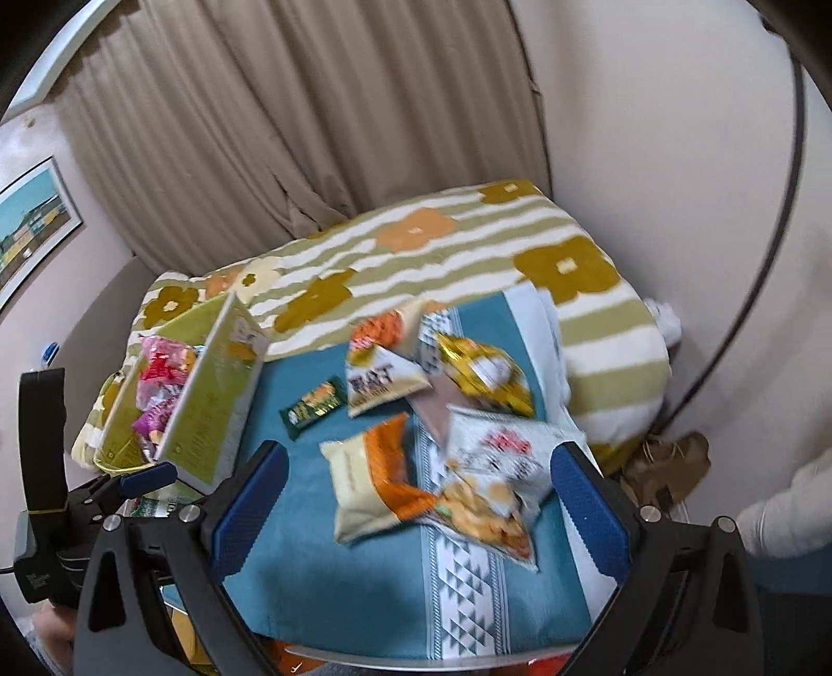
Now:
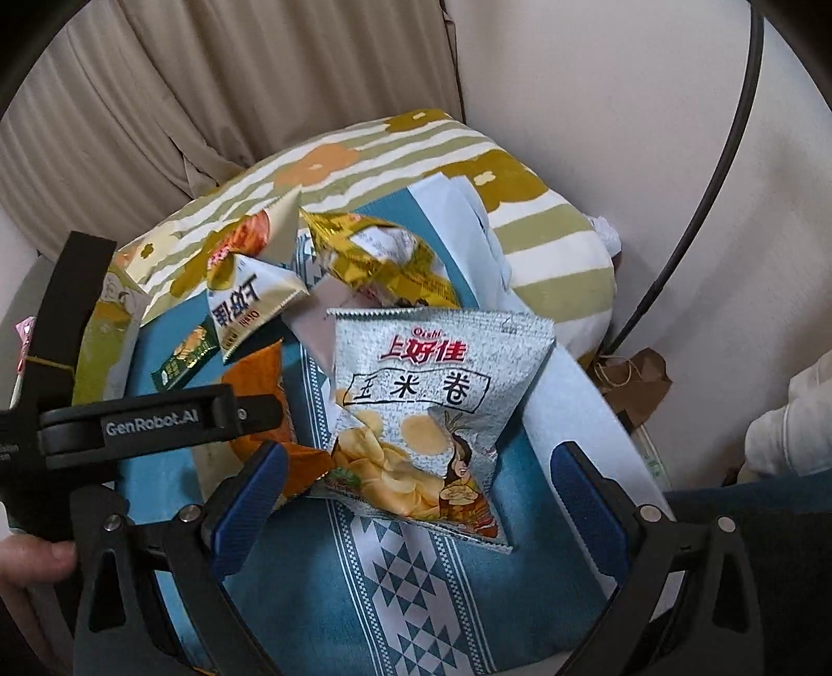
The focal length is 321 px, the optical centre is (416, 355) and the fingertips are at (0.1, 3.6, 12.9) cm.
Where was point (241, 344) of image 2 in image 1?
[371, 409]
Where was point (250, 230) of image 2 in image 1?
[388, 328]
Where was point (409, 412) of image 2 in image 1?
[494, 479]
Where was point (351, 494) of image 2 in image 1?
[444, 522]
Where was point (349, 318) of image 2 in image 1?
[462, 414]
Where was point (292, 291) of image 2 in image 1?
[418, 382]
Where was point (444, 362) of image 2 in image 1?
[517, 453]
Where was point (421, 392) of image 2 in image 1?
[502, 469]
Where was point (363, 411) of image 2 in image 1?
[465, 474]
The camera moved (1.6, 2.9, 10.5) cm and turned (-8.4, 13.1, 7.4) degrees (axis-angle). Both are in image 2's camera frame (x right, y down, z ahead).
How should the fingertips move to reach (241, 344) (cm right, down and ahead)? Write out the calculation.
In image 1: (371, 409)
Lens distortion: too large to triangulate
Depth: about 25.0 cm
Right of the camera: about -15.3 cm
Down from the camera: about -0.9 cm
From the fingertips = (right, down, depth) - fingertips = (-15.3, -0.9, 25.0) - (0.1, 3.6, 12.9) = (-15.4, -4.5, 12.1) cm
Between the fingers? no
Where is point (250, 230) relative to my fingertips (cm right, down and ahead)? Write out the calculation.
In image 1: (388, 328)
Lens distortion: too large to triangulate
Depth: about 21.1 cm
Right of the camera: about -12.9 cm
Down from the camera: about -9.7 cm
From the fingertips = (right, down, depth) - fingertips = (-12.9, -9.7, 21.1) - (0.1, 3.6, 12.9) = (-13.0, -13.3, 8.2) cm
Between the fingers? no
